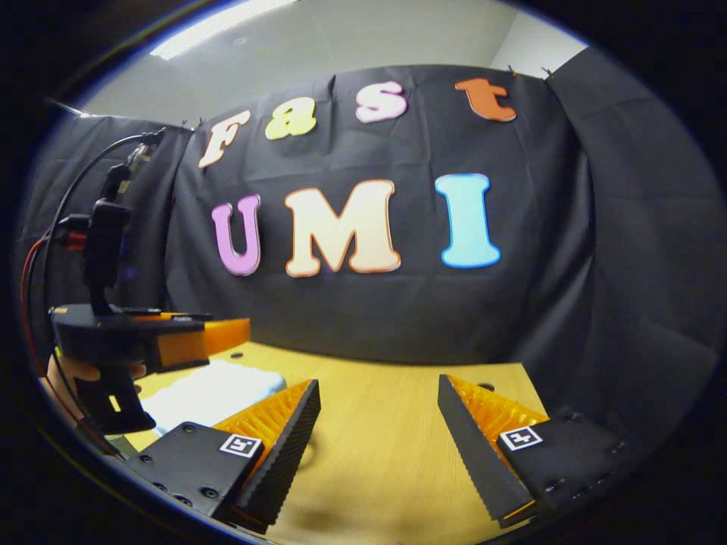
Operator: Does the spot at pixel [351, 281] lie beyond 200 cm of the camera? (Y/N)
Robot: N.
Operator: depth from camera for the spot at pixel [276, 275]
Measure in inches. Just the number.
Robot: 31.3
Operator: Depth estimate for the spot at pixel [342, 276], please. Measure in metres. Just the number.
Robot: 0.756
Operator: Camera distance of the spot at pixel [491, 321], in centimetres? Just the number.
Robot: 66.3
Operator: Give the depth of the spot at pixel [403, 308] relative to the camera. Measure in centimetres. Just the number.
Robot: 72.3
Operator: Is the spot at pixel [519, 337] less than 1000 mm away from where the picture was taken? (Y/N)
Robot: Y.
